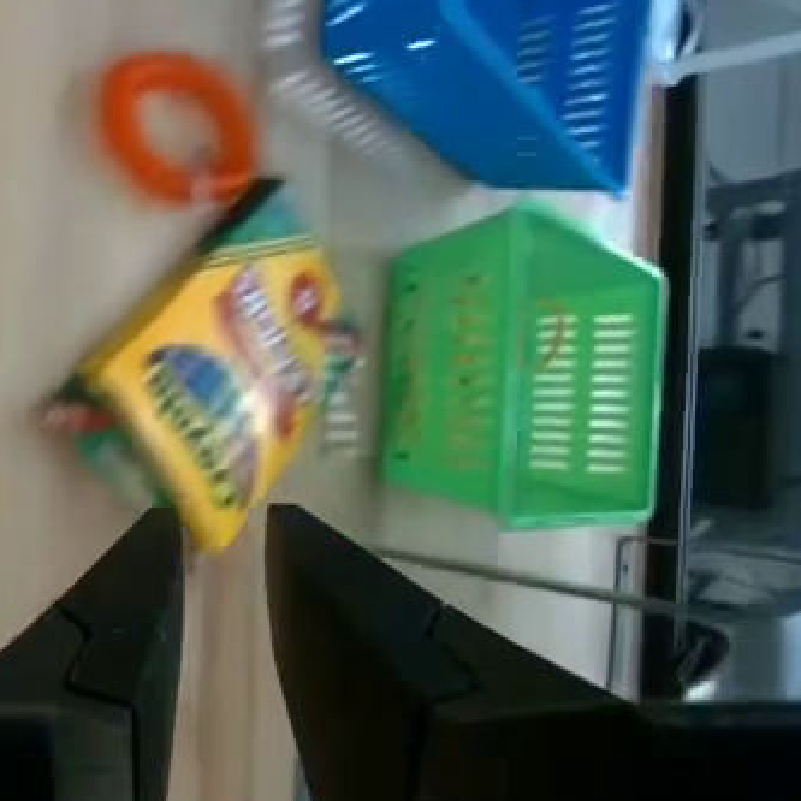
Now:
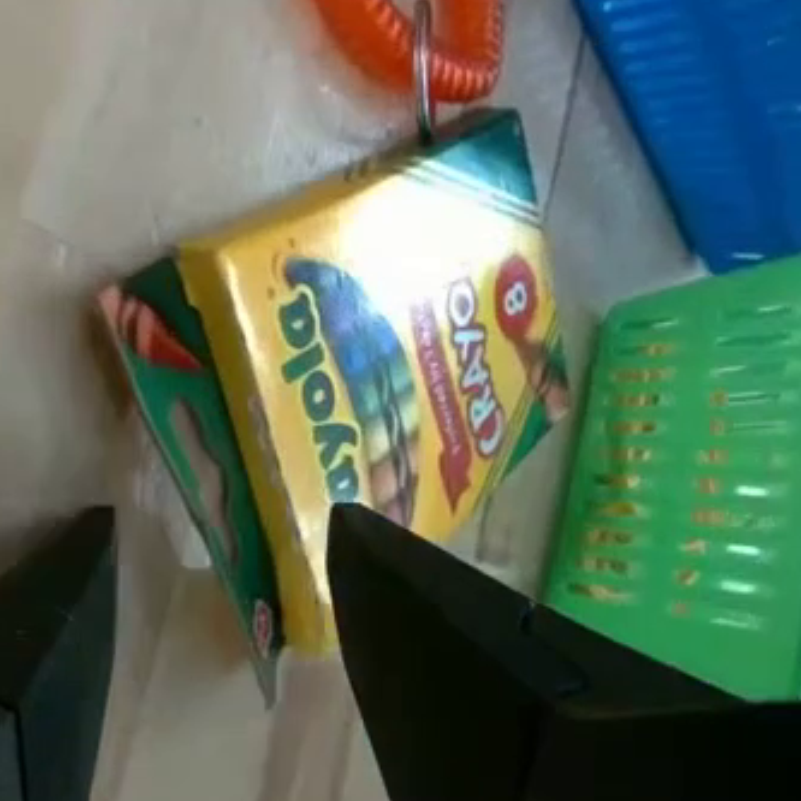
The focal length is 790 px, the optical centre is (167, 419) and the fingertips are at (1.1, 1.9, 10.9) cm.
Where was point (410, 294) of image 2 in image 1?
[228, 335]
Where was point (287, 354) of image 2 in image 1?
[158, 402]
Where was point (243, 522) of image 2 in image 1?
[155, 492]
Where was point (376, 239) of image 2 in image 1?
[197, 314]
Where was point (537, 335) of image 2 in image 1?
[327, 315]
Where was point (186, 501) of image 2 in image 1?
[121, 496]
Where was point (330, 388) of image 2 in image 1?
[188, 410]
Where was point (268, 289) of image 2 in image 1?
[137, 375]
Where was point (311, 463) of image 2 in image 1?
[186, 454]
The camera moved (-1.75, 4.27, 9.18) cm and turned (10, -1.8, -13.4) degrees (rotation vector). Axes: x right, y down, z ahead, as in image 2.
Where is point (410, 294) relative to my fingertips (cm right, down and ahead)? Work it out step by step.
Match in image 1: (228, 335)
Lens distortion: small
Without the rotation = (228, 335) rotated by (-10, 1.8, 13.4) degrees = (255, 491)
Disparity in y = 491 - 294 = 197 px
Pixels from centre = 491 - 419 = 72 px
Depth = (focal length * move down - pixels from centre * move ahead) / disparity = (790 * 4.27 - 72 * 9.18) / 197 = (3373.3 - 660.96) / 197 = 2712.34 / 197 = 13.8 cm
Right of the camera = (x - centre x) * depth / focal length = (410 - 167) * 13.8 / 790 = 4.2 cm
Down from the camera = (y - centre y) * depth / focal length = (294 - 419) * 13.8 / 790 = -2.2 cm
From the fingertips = (right, down, depth) - fingertips = (4.2, -2.2, 13.8) - (1.1, 1.9, 10.9) = (3.1, -4.1, 2.9) cm
Would the fingertips close on that exact spot? no
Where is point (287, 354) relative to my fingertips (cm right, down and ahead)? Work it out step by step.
Match in image 1: (158, 402)
Lens distortion: small
Without the rotation = (158, 402) rotated by (-10, 1.8, 13.4) degrees = (171, 541)
Disparity in y = 541 - 354 = 187 px
Pixels from centre = 541 - 419 = 122 px
Depth = (focal length * move down - pixels from centre * move ahead) / disparity = (790 * 4.27 - 122 * 9.18) / 187 = (3373.3 - 1119.96) / 187 = 2253.34 / 187 = 12.0 cm
Right of the camera = (x - centre x) * depth / focal length = (287 - 167) * 12.0 / 790 = 1.8 cm
Down from the camera = (y - centre y) * depth / focal length = (354 - 419) * 12.0 / 790 = -1.0 cm
From the fingertips = (right, down, depth) - fingertips = (1.8, -1.0, 12.0) - (1.1, 1.9, 10.9) = (0.7, -2.9, 1.1) cm
Would the fingertips close on that exact spot? no
